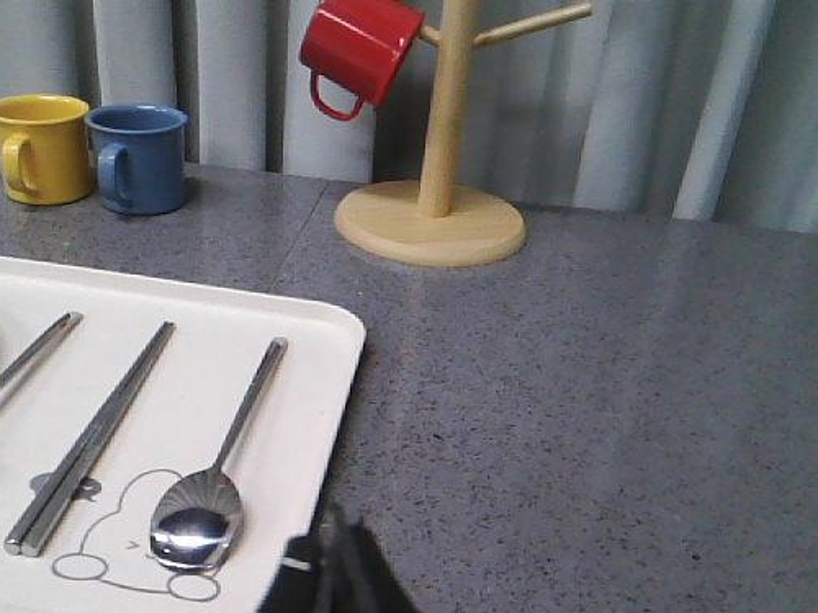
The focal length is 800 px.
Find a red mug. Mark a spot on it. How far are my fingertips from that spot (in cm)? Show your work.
Where the fingertips would meet: at (339, 594), depth: about 11.7 cm
Red mug: at (359, 40), depth: about 55.6 cm
Ahead = object depth - fingertip depth = 55.6 - 11.7 = 43.9 cm
Right of the fingertips: about 2.5 cm
Down from the fingertips: about -26.1 cm
Distance = sqrt(ahead^2 + right^2 + down^2) = sqrt(43.9^2 + 2.5^2 + (-26.1)^2) = 51.1 cm
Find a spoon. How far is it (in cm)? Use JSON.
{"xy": [198, 515], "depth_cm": 33.4}
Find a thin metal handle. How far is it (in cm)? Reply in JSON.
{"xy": [278, 344], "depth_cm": 46.4}
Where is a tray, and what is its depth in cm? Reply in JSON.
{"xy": [92, 595], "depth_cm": 30.8}
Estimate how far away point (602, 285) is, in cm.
56.5
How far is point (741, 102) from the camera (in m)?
0.630
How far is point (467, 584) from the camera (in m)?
0.325
